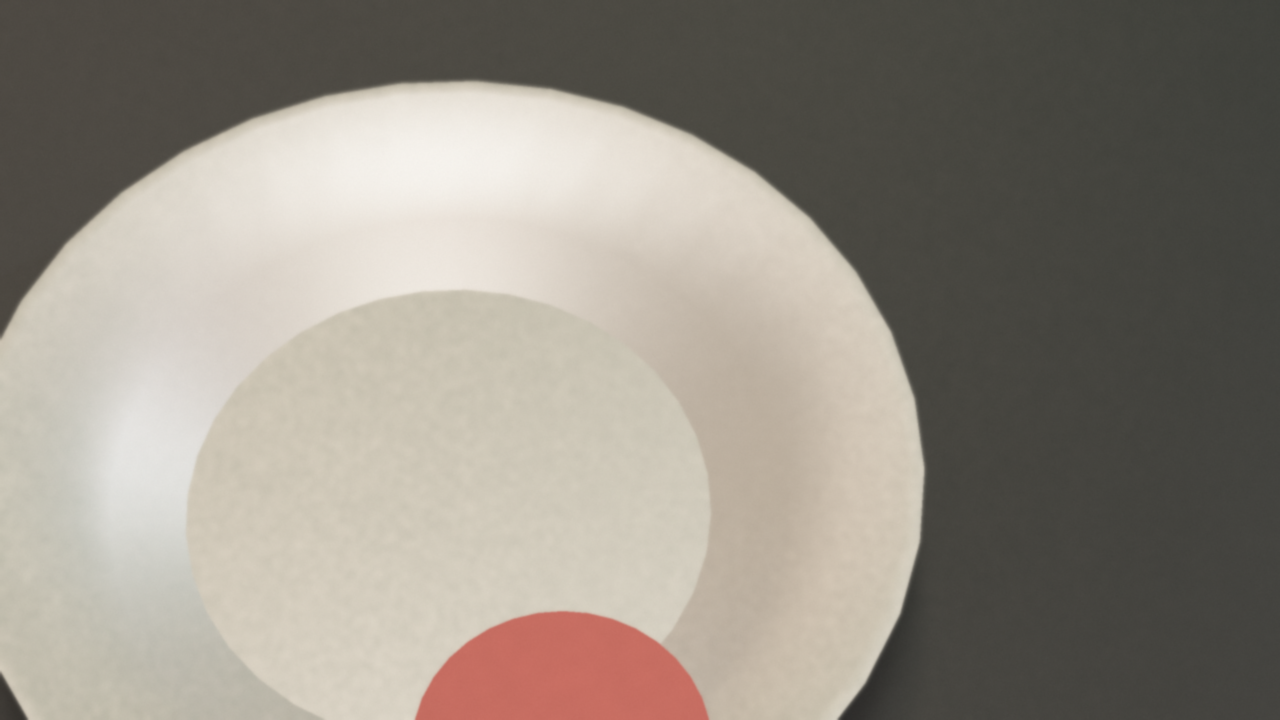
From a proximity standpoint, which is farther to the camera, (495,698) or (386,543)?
(386,543)

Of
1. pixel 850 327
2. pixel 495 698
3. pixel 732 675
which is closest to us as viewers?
pixel 495 698

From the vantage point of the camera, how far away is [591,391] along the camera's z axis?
480 mm

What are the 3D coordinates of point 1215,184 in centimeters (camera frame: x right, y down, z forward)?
(11.6, -3.5, 51.6)

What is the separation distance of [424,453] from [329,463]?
0.057 feet

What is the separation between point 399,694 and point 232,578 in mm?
38

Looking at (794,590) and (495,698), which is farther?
(794,590)

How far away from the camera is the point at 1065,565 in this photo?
0.47 metres

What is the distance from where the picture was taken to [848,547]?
448mm

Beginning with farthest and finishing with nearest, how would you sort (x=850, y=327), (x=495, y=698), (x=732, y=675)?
(x=850, y=327) → (x=732, y=675) → (x=495, y=698)

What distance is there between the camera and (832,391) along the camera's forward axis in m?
0.47

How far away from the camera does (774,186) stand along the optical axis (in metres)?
0.51

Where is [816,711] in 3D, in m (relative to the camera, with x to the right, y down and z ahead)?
(0.029, 0.058, 0.425)

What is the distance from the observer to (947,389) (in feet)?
1.60

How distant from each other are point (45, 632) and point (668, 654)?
203 mm

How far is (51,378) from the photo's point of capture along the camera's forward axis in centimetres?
46.3

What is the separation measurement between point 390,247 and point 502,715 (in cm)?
24.5

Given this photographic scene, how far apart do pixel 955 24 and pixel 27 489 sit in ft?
0.71

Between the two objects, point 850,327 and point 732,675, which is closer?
point 732,675

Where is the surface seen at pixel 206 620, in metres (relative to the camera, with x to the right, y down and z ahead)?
(-0.076, 0.046, 0.451)

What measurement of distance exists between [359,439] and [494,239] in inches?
1.93

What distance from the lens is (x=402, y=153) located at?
494 mm

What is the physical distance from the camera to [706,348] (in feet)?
1.58
